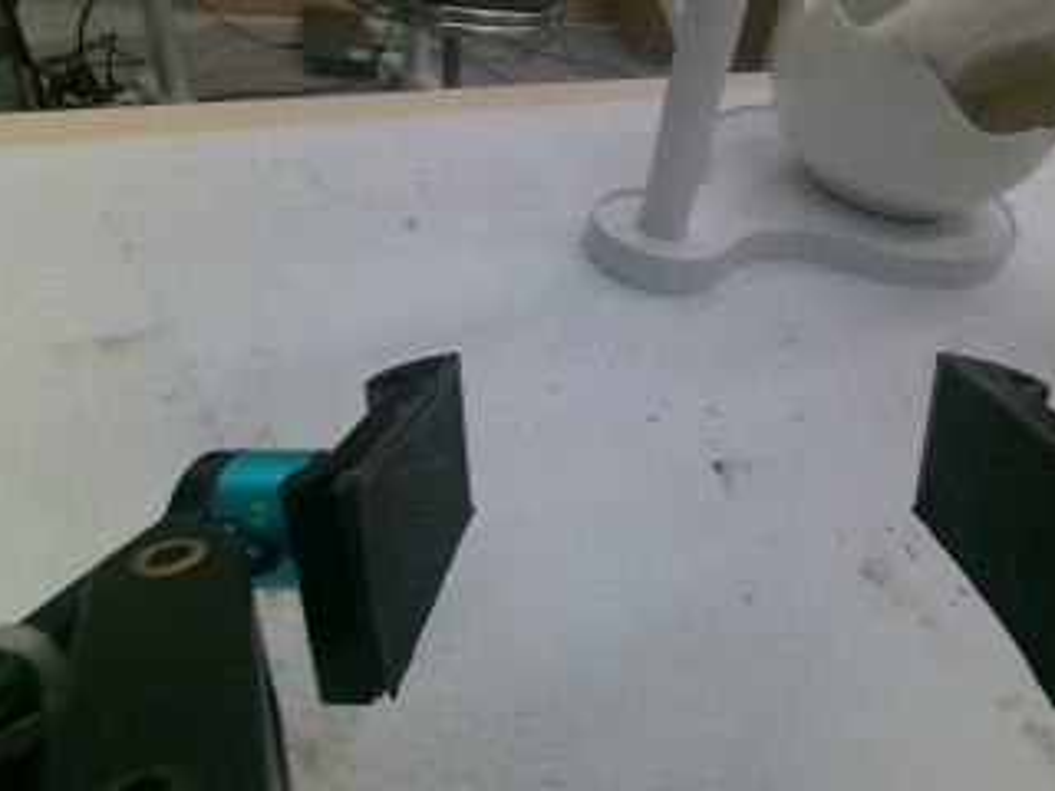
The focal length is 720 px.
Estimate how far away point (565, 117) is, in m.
0.384
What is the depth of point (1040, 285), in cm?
34.8
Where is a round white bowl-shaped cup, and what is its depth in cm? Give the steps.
Position in the image: (888, 140)
Edge pixels: (774, 83), (1044, 159)
Size in the image = √((1044 - 774)² + (159 - 83)²) = 280 px
True size ≈ 12.0 cm
Distance from the camera = focal length · true size / size in the image = 720 · 12.0 / 280 = 30.9 cm
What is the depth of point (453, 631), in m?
0.157
